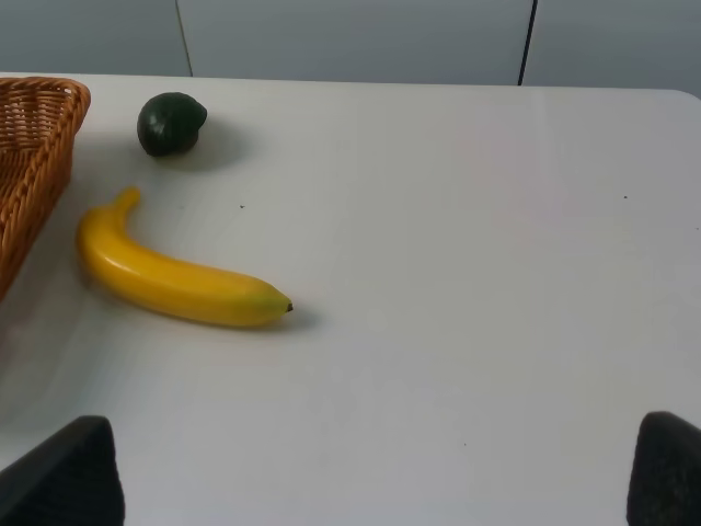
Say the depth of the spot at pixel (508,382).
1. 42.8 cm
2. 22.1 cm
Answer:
1. 42.8 cm
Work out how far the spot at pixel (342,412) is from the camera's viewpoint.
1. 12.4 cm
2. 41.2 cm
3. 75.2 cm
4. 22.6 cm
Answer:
2. 41.2 cm
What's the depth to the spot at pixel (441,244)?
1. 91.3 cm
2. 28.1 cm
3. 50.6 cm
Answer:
3. 50.6 cm
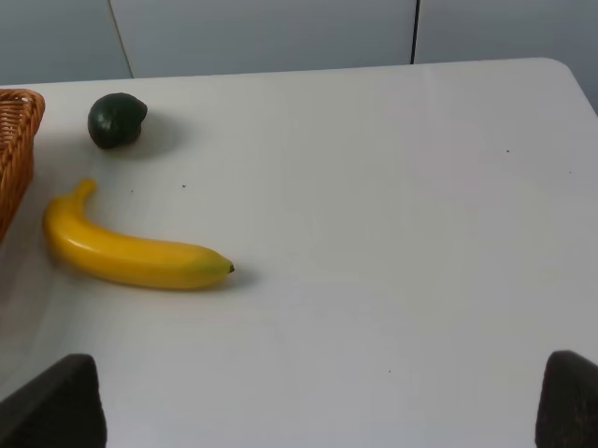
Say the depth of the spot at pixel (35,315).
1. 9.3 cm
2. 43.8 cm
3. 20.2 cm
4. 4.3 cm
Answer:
2. 43.8 cm
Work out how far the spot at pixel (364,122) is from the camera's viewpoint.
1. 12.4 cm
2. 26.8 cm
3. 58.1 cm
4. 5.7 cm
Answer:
3. 58.1 cm
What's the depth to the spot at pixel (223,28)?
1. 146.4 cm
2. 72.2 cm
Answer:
2. 72.2 cm
